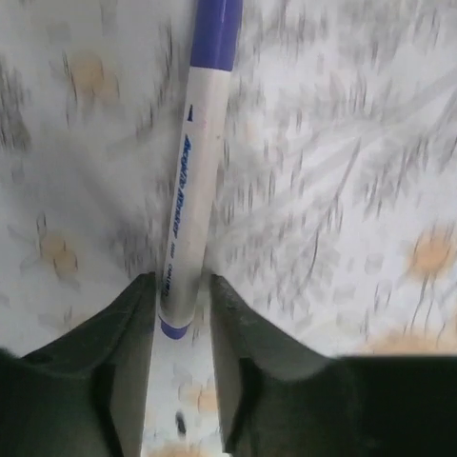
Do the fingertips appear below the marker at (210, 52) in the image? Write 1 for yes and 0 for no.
1
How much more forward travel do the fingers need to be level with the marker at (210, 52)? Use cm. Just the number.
3.5
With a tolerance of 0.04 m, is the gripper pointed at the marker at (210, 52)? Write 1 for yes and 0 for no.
0
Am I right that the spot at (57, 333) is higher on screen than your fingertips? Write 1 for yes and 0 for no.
0
